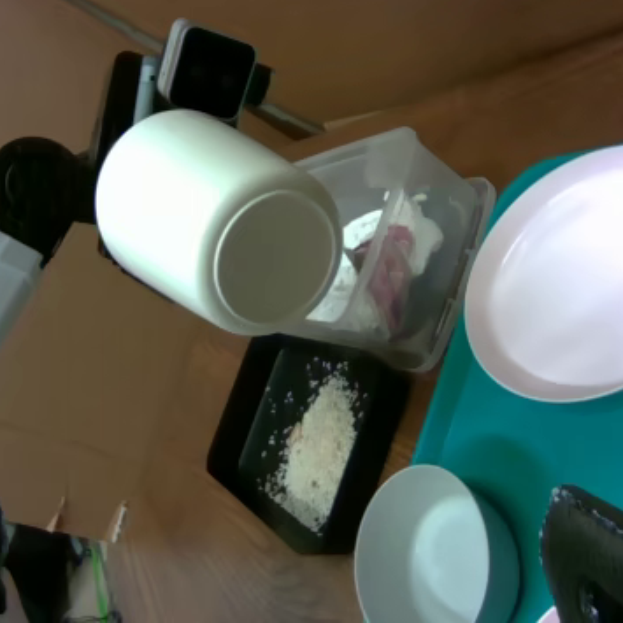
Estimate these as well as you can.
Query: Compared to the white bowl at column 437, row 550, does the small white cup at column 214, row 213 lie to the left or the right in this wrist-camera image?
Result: Left.
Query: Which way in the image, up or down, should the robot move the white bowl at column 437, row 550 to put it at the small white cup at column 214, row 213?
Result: Up.
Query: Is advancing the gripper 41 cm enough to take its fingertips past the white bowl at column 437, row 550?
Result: Yes.
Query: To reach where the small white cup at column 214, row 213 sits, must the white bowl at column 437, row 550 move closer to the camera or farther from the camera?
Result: Closer.
